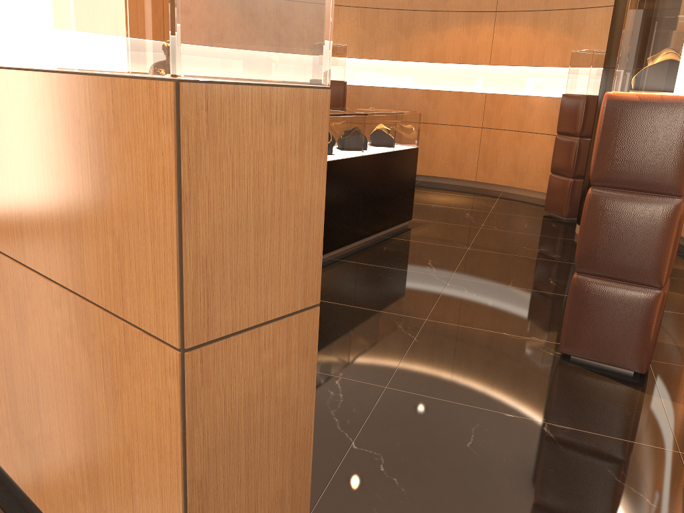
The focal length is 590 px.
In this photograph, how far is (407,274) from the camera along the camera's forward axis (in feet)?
15.8

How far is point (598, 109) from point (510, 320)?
3420 mm

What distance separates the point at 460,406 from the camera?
286cm

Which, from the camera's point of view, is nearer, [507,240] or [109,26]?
[109,26]

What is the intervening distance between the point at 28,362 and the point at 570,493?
1968 millimetres

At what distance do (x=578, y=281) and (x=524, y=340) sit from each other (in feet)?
1.86

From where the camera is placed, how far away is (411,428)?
8.68ft

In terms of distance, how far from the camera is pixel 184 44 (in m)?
1.02

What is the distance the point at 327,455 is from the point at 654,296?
1.93 metres

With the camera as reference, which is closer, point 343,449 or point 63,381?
point 63,381

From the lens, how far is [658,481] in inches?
93.6

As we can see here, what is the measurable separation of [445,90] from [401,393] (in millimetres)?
7214

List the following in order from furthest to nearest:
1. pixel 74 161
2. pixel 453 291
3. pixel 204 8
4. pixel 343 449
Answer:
pixel 453 291
pixel 343 449
pixel 74 161
pixel 204 8

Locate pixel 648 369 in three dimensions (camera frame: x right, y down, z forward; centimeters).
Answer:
(168, 62, 324)

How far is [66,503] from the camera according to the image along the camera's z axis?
67.8 inches

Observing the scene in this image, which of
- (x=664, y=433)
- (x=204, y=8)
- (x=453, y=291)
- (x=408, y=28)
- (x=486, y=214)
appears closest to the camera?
(x=204, y=8)

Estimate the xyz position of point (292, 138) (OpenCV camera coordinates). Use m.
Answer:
(-0.11, -0.25, 1.26)

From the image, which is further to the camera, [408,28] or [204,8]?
[408,28]

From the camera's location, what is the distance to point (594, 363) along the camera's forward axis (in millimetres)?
3404

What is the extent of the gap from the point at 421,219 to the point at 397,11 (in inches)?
157

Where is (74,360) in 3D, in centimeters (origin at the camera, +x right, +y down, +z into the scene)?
(-68, 26, 151)

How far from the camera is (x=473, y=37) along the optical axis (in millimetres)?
8881

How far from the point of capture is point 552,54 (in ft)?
27.1
